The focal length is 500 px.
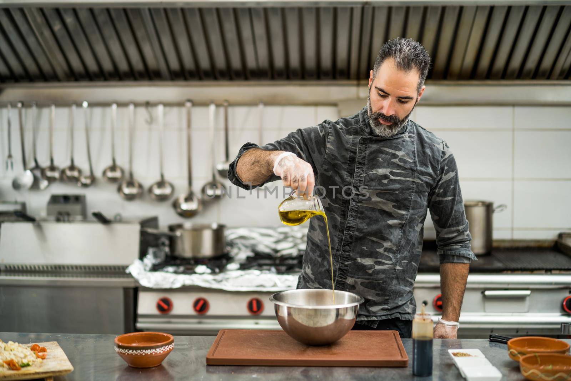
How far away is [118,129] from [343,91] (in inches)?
56.4

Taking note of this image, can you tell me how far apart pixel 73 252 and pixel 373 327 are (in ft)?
5.61

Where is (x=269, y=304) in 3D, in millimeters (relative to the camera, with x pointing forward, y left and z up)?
(2486, 78, -562)

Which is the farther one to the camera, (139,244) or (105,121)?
(105,121)

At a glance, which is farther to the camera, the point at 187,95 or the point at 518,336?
the point at 187,95

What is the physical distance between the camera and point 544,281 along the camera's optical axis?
248cm

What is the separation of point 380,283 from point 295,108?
5.43 ft

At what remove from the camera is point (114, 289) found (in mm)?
2562

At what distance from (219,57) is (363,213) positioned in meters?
1.65

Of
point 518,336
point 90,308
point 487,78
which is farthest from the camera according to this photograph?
point 487,78

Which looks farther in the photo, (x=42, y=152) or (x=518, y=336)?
(x=42, y=152)

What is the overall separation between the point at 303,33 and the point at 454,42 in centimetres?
87

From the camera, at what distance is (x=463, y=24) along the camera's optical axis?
282 cm

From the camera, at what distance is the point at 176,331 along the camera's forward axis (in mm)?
2529

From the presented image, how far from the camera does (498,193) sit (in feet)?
10.2

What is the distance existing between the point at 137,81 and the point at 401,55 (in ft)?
6.54

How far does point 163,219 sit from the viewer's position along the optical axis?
318 centimetres

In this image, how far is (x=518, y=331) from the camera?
2488mm

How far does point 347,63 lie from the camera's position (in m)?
2.99

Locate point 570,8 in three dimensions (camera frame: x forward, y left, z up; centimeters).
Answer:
(275, -155, 99)

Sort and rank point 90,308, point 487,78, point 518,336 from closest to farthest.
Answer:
point 518,336
point 90,308
point 487,78

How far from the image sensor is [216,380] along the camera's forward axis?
1231mm

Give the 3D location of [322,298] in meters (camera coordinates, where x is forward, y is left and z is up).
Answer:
(1.50, -0.11, -0.32)
